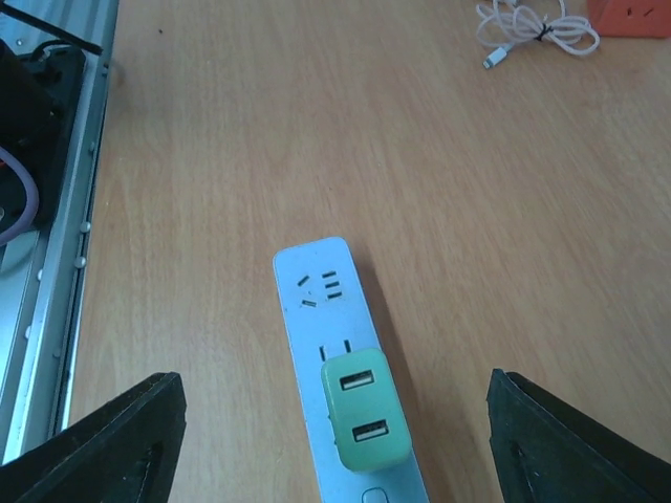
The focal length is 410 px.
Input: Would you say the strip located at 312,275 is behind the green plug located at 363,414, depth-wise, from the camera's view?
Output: Yes.
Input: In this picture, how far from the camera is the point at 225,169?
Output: About 0.304 meters.
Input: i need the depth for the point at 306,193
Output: Its depth is about 0.287 meters.
